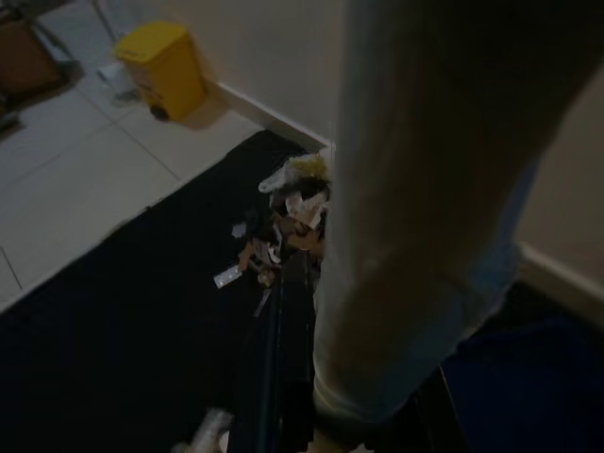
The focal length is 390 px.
Estimate the distance from the camera to the surface at (553,300). Measure in millimeters. Digits only. Answer: 851
Tell me how far into the scene the surface at (286,115) sits, measured from the camera. Measure in millimeters. Digits only. Answer: 1225
Depth estimate for the surface at (292,127), please. Measure in millimeters. Digits only. Answer: 1231
Quick one: the surface at (275,220) nearer the lens than the surface at (580,272)? Answer: Nope.
Range to the surface at (542,25), in millimeters? Digits only. Answer: 43
In the actual world, the surface at (275,220) is how far from the surface at (292,127), in millimeters? Digits only. Answer: 348
